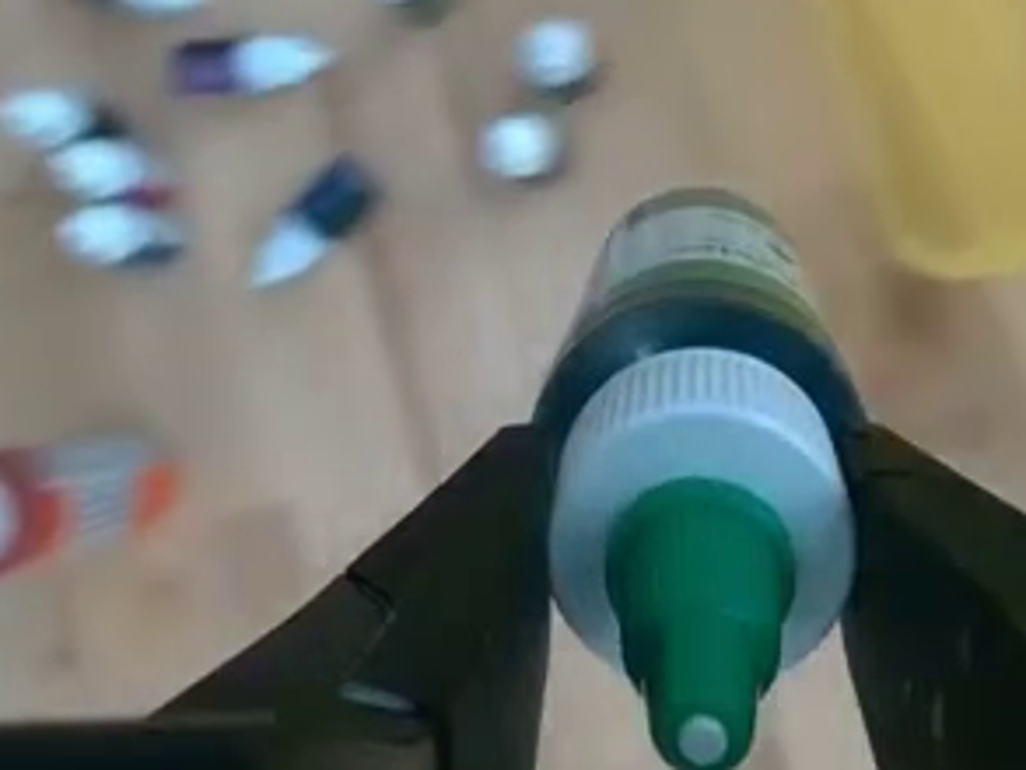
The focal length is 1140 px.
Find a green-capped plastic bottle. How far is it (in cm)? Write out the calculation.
Pixel: (698, 404)
Endpoints: (558, 495), (840, 469)
Span in pixels = √((840 - 558)² + (495 - 469)²) = 283 px
Real span ≈ 2.3 cm
Depth = focal length · real span / span in pixels = 1140 · 2.3 / 283 = 9.3 cm
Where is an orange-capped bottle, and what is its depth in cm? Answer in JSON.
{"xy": [15, 509], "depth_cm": 30.2}
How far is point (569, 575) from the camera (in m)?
0.095
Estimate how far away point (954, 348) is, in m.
0.347
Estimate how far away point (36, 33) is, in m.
0.391
